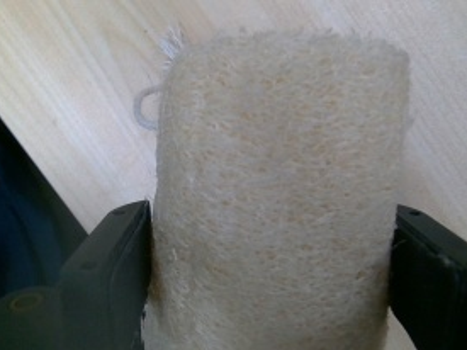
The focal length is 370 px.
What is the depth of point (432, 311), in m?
0.074
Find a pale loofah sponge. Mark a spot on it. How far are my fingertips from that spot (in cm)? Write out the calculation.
Where the fingertips would meet: pixel (257, 225), depth ≈ 11.2 cm
Pale loofah sponge: pixel (272, 211), depth ≈ 7.1 cm
Ahead = object depth - fingertip depth = 7.1 - 11.2 = -4.1 cm
Right of the fingertips ≈ 0.0 cm
Down from the fingertips ≈ -0.5 cm
Total distance = √(ahead² + right² + down²) = √((-4.1)² + 0.0² + (-0.5)²) = 4.1 cm
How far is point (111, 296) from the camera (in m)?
0.069
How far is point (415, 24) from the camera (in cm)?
12.4
